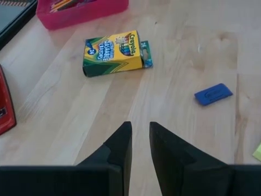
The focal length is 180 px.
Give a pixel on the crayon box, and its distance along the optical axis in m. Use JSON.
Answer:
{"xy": [112, 51], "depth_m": 0.296}

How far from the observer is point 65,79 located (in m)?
0.313

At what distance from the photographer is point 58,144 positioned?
244mm

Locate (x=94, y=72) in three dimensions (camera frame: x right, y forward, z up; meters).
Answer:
(-0.062, 0.297, 0.044)

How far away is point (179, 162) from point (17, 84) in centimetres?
35.1

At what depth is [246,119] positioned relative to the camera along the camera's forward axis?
0.744ft

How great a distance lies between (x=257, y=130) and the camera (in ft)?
0.713

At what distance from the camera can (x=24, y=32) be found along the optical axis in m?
0.422

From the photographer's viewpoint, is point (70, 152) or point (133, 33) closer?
point (70, 152)

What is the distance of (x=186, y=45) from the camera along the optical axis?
1.040 ft

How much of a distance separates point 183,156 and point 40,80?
0.321 m

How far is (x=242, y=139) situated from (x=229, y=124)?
0.84 inches

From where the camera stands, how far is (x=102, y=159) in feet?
0.202

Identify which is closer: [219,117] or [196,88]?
[219,117]

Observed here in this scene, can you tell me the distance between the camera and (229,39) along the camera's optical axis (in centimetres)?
30.9

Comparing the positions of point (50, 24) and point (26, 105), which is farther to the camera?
point (50, 24)

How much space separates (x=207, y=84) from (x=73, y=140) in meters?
0.211

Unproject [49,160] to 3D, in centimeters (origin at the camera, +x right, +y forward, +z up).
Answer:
(-10.9, 23.2, -8.5)
